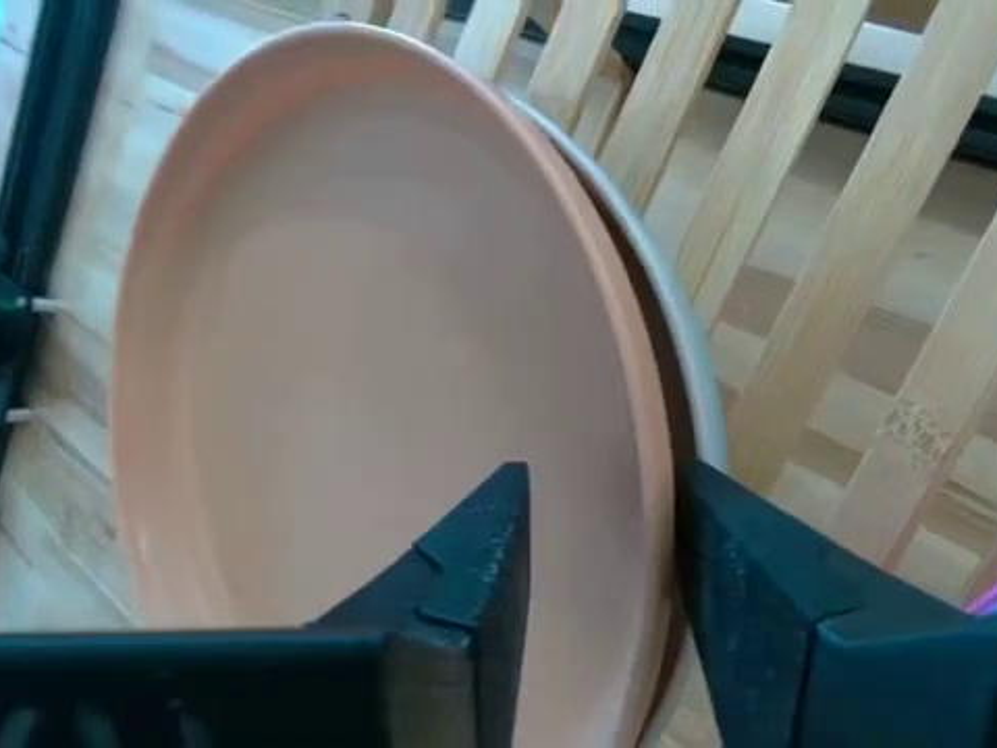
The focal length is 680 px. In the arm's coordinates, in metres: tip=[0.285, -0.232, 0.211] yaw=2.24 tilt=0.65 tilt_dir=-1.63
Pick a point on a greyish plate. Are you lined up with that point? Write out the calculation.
Greyish plate: pixel (690, 395)
Going straight down, the gripper lands at: (631, 484)
Offset right in the picture ≈ 0.012 m
Offset up in the picture ≈ 0.016 m
Picture right, in the arm's axes = (cos(yaw), sin(yaw)) = (cos(2.24), sin(2.24)) = (-0.620, 0.784)
Picture up, in the arm's axes = (-sin(yaw), cos(yaw)) = (-0.784, -0.620)
Move = offset right × picture right + offset up × picture up = 0.012 × (-0.620, 0.784) + 0.016 × (-0.784, -0.620) = (-0.020, -0.001) m
New position = tip + move = (0.285, -0.232) + (-0.020, -0.001) = (0.265, -0.233) m
Length of the move = √((-0.020)² + (-0.001)²) = 0.02002 m
Lined up (within 0.02 m)? 0.02002 ≥ 0.02, so no
